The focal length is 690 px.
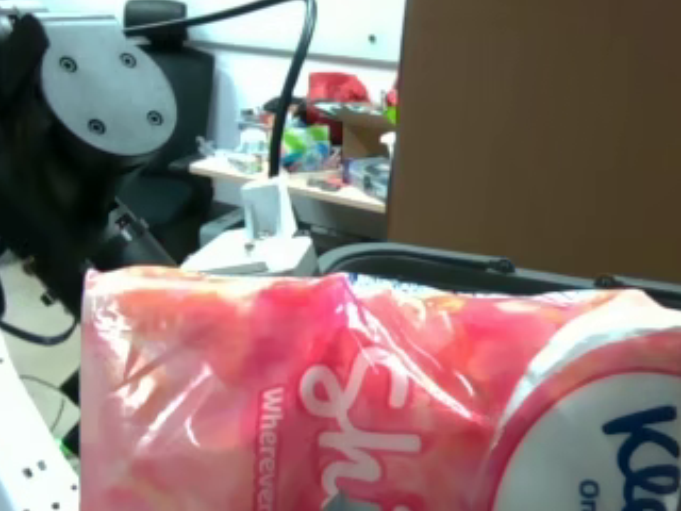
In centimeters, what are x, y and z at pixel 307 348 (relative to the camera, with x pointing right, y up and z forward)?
(-0.4, -1.0, 7.6)

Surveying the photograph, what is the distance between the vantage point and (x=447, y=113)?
2.681 feet

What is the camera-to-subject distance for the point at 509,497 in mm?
69

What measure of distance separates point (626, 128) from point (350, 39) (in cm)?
206.9

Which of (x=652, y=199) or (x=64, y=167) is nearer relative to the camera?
(x=64, y=167)

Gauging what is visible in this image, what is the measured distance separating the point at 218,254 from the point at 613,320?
0.822ft

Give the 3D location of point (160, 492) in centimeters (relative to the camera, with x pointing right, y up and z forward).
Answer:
(-1.9, -2.5, 7.3)

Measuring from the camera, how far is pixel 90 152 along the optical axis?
277mm

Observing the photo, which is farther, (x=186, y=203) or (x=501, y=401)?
(x=186, y=203)

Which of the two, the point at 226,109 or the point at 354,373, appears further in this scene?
the point at 226,109

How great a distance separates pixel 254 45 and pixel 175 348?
275.5 centimetres

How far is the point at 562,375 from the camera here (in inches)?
2.76

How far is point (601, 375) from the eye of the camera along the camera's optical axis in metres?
0.070

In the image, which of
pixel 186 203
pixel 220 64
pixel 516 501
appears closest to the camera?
pixel 516 501

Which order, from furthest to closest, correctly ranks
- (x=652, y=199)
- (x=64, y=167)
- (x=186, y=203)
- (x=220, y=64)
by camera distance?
(x=220, y=64) > (x=186, y=203) > (x=652, y=199) > (x=64, y=167)

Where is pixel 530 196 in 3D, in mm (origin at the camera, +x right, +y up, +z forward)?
(224, 68, 805)

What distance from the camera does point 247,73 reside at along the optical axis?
2.732m

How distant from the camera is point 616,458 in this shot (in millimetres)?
69

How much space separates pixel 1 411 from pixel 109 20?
29.6 cm

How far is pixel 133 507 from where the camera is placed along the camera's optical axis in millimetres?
74

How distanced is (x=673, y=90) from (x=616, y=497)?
0.737 meters

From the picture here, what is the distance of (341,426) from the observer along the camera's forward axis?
72 mm
